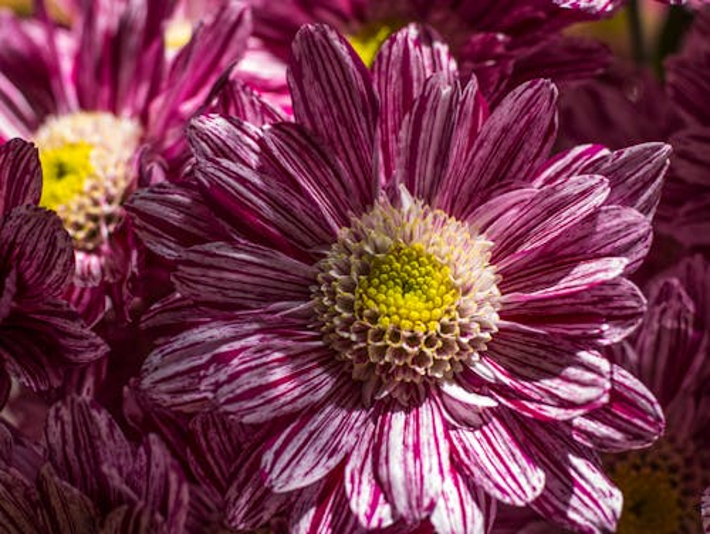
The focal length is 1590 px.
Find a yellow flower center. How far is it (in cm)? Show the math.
Location: (87, 171)
Endpoints: (85, 249), (88, 112)
Apparent span = √((88 − 85)² + (249 − 112)²) = 137 px
True span ≈ 1.7 cm
Distance = focal length × true span ÷ apparent span = 1590 × 1.7 ÷ 137 = 19.7 cm
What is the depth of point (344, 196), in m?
0.17
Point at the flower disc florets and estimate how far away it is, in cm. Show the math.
Location: (406, 297)
Endpoints: (381, 395), (428, 208)
Apparent span = √((428 − 381)² + (395 − 208)²) = 193 px
True span ≈ 2.1 cm
Distance = focal length × true span ÷ apparent span = 1590 × 2.1 ÷ 193 = 17.3 cm
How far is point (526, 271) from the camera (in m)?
0.17
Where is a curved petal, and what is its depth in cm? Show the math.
Location: (337, 102)
Endpoints: (308, 24), (372, 199)
Apparent span = √((372 − 308)² + (199 − 24)²) = 186 px
True span ≈ 1.9 cm
Distance = focal length × true span ÷ apparent span = 1590 × 1.9 ÷ 186 = 16.2 cm
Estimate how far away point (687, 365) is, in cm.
17.5
